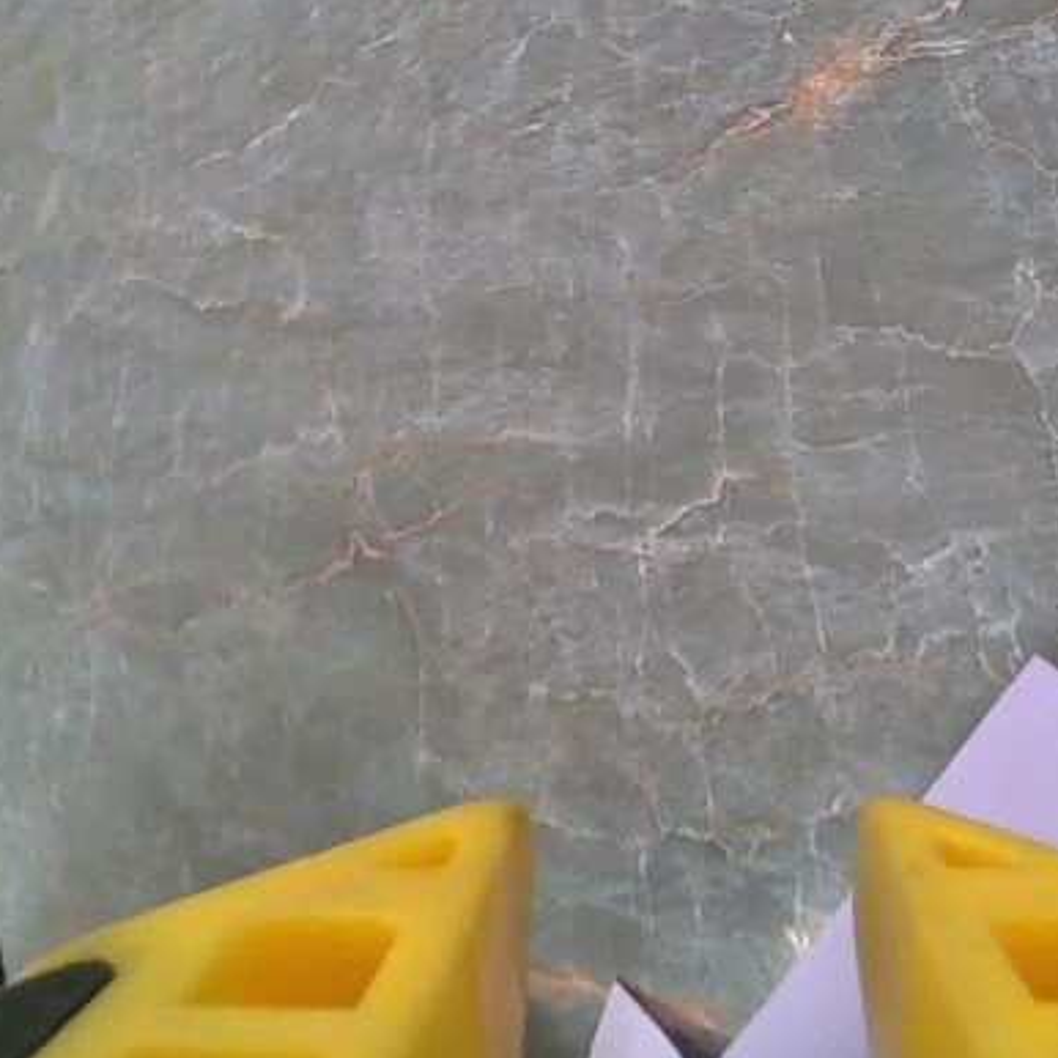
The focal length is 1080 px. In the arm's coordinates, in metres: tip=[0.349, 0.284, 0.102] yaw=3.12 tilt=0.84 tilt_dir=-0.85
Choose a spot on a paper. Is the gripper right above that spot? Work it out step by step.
Paper: pixel (1056, 768)
Going straight down, the gripper lands at: (1026, 738)
Offset right in the image ~ 0.004 m
Offset up in the image ~ -0.004 m
Image right, in the arm's axes = (cos(yaw), sin(yaw)) = (cos(3.12), sin(3.12)) = (-1.000, 0.022)
Image up, in the arm's axes = (-sin(yaw), cos(yaw)) = (-0.022, -1.000)
Move = offset right * image right + offset up * image up = 0.004 * (-1.000, 0.022) + (-0.004) * (-0.022, -1.000) = (-0.004, 0.004) m
Goal = tip + move = (0.349, 0.284) + (-0.004, 0.004) = (0.345, 0.288) m
Distance to move = sqrt((-0.004)**2 + 0.004**2) = 0.006 m
Lined up (within 0.02 m)? 0.006 < 0.02, so yes
